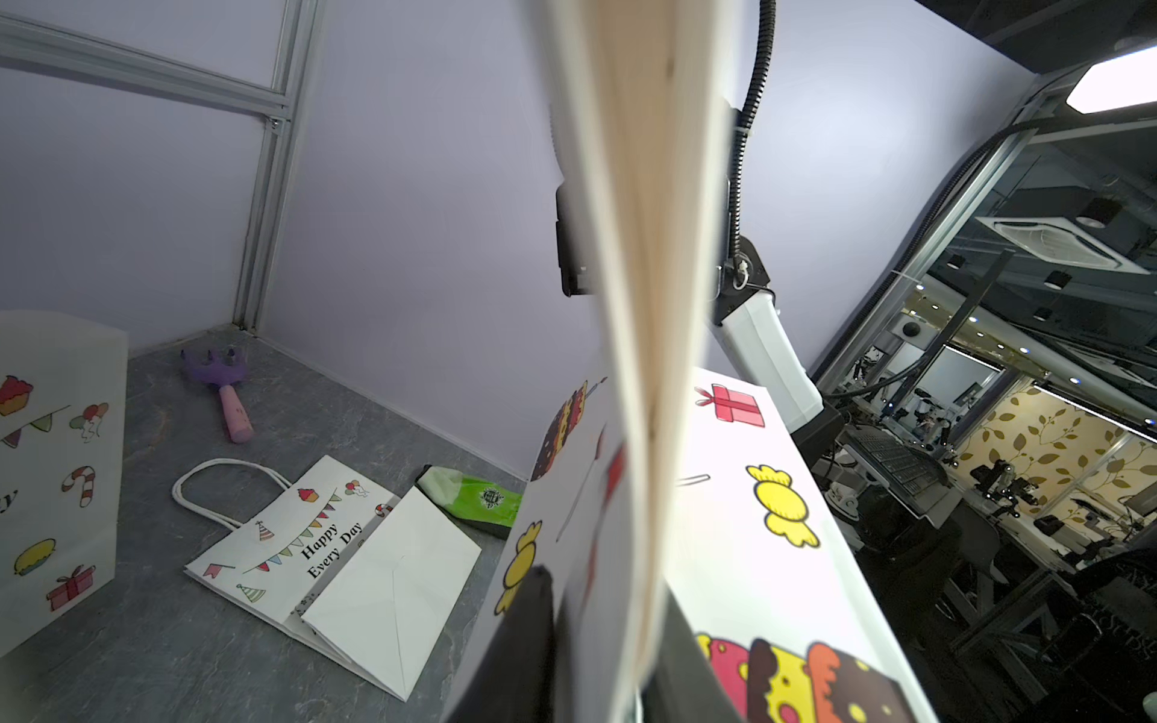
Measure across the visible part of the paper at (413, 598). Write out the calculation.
Actual size ≈ 13.8 cm
Edge pixels: (357, 552), (444, 624)
Apparent size = √((444 − 357)² + (624 − 552)²) = 113 px
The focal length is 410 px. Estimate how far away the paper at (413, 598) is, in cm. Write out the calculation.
Depth = focal length × actual size ÷ apparent size = 410 × 13.8 ÷ 113 = 50.1 cm
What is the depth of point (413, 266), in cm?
73.3
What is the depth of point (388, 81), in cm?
65.5
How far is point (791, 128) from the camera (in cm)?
62.2
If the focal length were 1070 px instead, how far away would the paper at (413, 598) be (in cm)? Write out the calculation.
Depth = focal length × actual size ÷ apparent size = 1070 × 13.8 ÷ 113 = 130.7 cm
